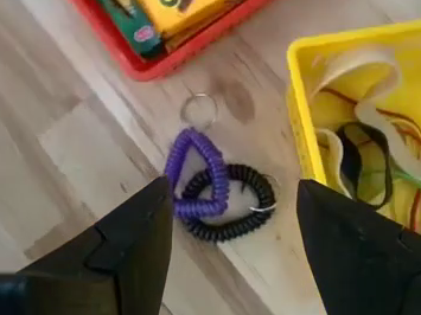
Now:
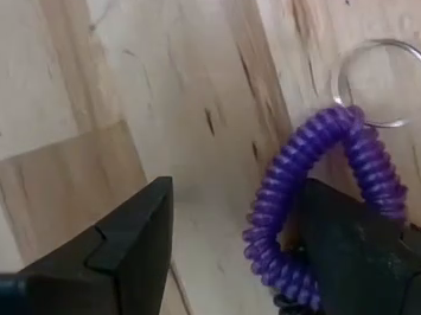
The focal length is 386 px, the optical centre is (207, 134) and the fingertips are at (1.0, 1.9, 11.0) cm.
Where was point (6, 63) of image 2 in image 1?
[21, 198]
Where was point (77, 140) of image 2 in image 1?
[64, 221]
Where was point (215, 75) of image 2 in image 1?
[118, 167]
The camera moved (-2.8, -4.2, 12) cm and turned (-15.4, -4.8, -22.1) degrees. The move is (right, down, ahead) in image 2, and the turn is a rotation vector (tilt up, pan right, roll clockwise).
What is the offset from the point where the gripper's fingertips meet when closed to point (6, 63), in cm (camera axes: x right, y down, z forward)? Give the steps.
Same point in image 1: (21, 198)
Lens distortion: small
Corrected for the turn = (21, 198) rotated by (15.4, 4.8, 22.1) degrees = (66, 28)
Shift in x = 66 − 6 = 60 px
Pixels from centre = 66 − 207 = -141 px
Depth = (focal length × move right − pixels from centre × move ahead) ÷ shift = (386 × (-2.8) − (-141) × 12) ÷ 60 = (-1080.8 − (-1692)) ÷ 60 = 611.2 ÷ 60 = 10.2 cm
Right of the camera = (x − centre x) × depth ÷ focal length = (6 − 207) × 10.2 ÷ 386 = -5.3 cm
Down from the camera = (y − centre y) × depth ÷ focal length = (63 − 134) × 10.2 ÷ 386 = -1.9 cm
From the fingertips = (right, down, depth) − fingertips = (-5.3, -1.9, 10.2) − (1.0, 1.9, 11.0) = (-6.3, -3.8, -0.8) cm
Is that point where the fingertips would close? no
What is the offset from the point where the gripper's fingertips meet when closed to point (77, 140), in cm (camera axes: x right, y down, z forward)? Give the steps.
Same point in image 1: (64, 221)
Lens distortion: small
Corrected for the turn = (64, 221) rotated by (15.4, 4.8, 22.1) degrees = (98, 66)
Shift in y = 66 − 140 = -74 px
Pixels from centre = 66 − 134 = -68 px
Depth = (focal length × move down − pixels from centre × move ahead) ÷ shift = (386 × (-4.2) − (-68) × 12) ÷ (-74) = (-1621.2 − (-816)) ÷ (-74) = -805.2 ÷ (-74) = 10.9 cm
Right of the camera = (x − centre x) × depth ÷ focal length = (77 − 207) × 10.9 ÷ 386 = -3.7 cm
Down from the camera = (y − centre y) × depth ÷ focal length = (140 − 134) × 10.9 ÷ 386 = 0.2 cm
From the fingertips = (right, down, depth) − fingertips = (-3.7, 0.2, 10.9) − (1.0, 1.9, 11.0) = (-4.7, -1.7, -0.1) cm
Is that point where the fingertips would close? maybe
